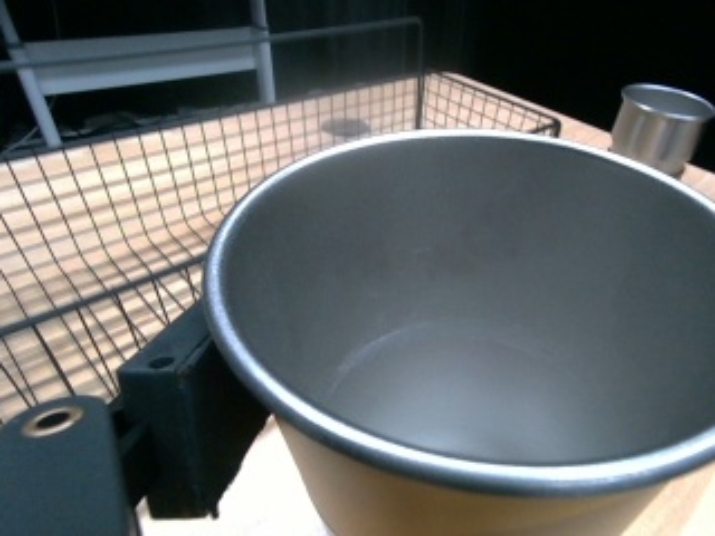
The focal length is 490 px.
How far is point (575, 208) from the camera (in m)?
0.097
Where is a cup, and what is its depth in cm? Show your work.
Pixel: (662, 119)
Edges: (619, 109), (697, 141)
Apparent size = √((697 - 619)² + (141 - 109)²) = 84 px
Actual size ≈ 6.8 cm
Distance from the camera = focal length × actual size / apparent size = 490 × 6.8 / 84 = 39.7 cm
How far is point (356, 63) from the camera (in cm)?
237.6
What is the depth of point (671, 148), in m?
0.399
